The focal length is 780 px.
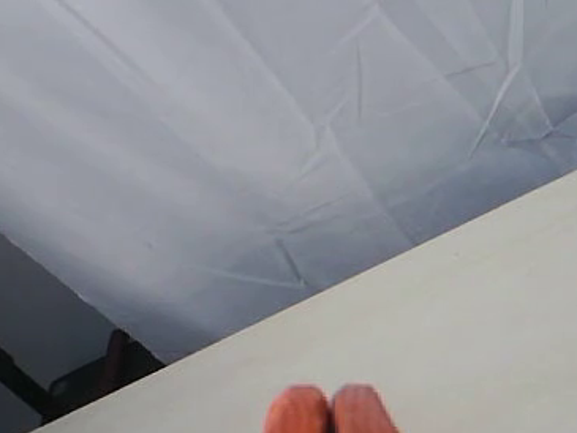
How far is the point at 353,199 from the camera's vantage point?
744mm

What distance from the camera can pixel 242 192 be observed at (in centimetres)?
73.4

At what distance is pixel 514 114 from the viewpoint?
2.283ft

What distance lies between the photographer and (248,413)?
0.632m

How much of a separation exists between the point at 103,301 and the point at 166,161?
20.1cm

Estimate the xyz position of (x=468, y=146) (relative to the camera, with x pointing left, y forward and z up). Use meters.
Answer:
(-0.166, 0.713, 0.065)

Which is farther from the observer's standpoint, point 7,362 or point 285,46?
point 7,362

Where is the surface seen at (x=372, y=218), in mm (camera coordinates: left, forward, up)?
(-82, 761, -2)

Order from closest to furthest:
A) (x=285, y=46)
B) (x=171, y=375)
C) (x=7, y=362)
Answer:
(x=285, y=46) → (x=171, y=375) → (x=7, y=362)

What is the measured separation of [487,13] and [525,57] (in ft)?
0.186

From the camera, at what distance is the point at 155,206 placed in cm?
74.1

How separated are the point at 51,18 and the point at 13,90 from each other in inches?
2.98

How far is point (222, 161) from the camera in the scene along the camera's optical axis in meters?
0.709

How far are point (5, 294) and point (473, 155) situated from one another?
0.499 meters

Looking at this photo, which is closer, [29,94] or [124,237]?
[29,94]

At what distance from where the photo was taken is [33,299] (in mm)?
834

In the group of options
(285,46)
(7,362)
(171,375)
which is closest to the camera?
(285,46)

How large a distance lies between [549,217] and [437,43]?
6.70 inches

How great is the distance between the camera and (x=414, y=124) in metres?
0.694

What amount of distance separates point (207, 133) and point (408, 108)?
178 millimetres

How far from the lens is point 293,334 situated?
0.681 metres

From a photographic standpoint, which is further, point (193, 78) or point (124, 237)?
point (124, 237)

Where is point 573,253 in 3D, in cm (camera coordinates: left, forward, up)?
(-21.3, 57.6, -2.8)
